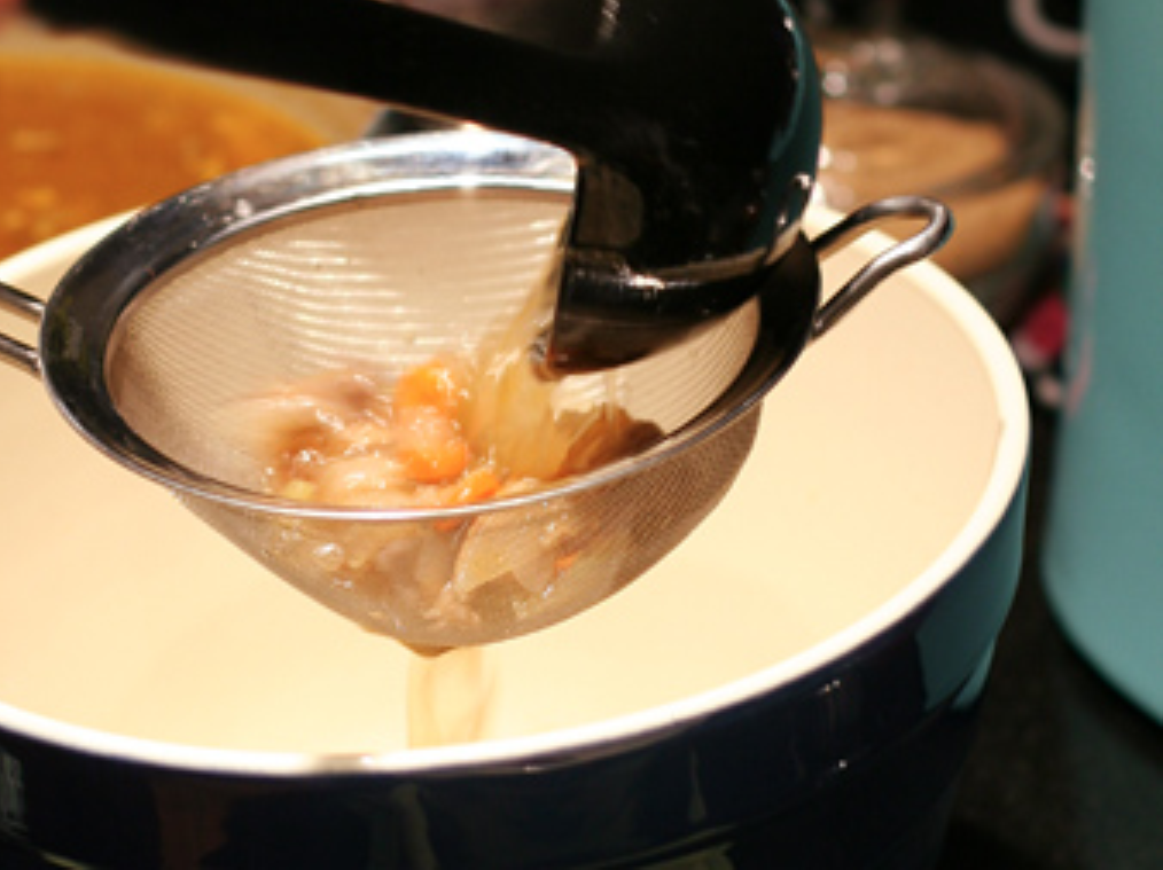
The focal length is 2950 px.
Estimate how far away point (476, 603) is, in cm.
61.2
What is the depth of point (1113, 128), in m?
0.649
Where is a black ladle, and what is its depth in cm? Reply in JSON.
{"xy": [621, 108], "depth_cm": 54.5}
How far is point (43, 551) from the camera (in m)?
0.656
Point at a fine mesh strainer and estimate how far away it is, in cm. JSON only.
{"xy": [404, 307], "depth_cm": 69.0}
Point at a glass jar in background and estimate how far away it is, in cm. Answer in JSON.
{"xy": [934, 125], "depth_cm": 86.7}
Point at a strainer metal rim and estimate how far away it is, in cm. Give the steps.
Pixel: (335, 187)
Edge pixels: (53, 297), (817, 304)
Size in pixels = sqrt((817 - 53)^2 + (304 - 297)^2) = 764 px
True size ≈ 16.7 cm
Depth = focal length * true size / size in pixels = 2950 * 16.7 / 764 = 64.5 cm
